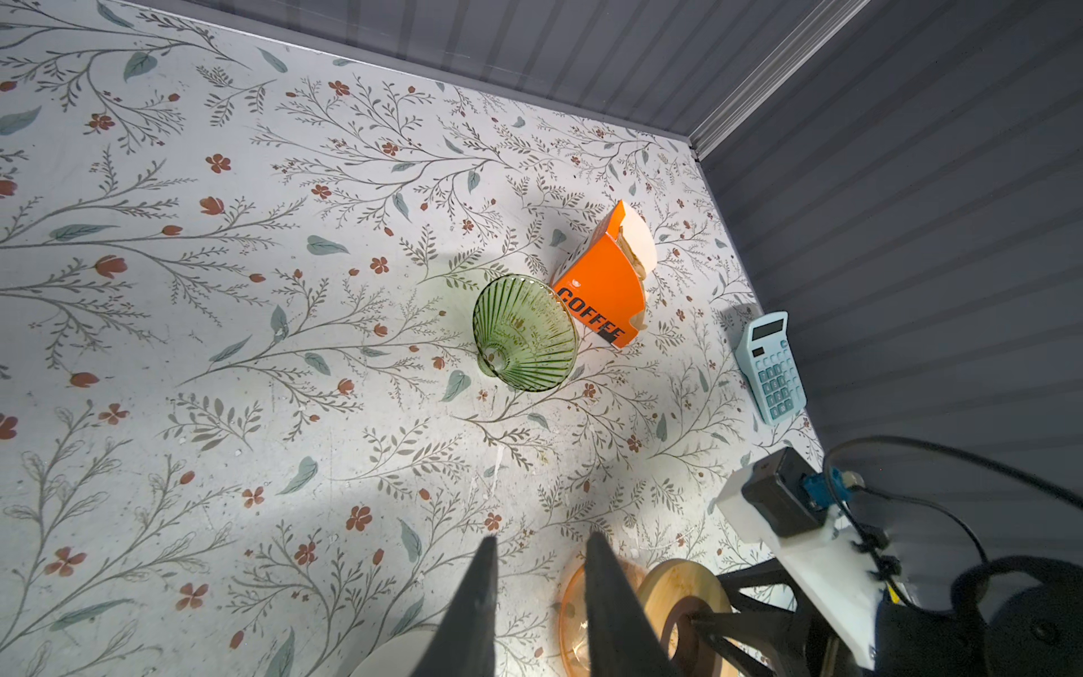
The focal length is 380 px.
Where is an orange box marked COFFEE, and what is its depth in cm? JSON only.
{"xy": [603, 273], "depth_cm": 37.9}
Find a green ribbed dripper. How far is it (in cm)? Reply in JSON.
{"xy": [524, 330], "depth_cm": 35.8}
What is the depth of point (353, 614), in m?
0.259
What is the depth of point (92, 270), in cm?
25.4
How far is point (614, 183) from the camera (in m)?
0.573
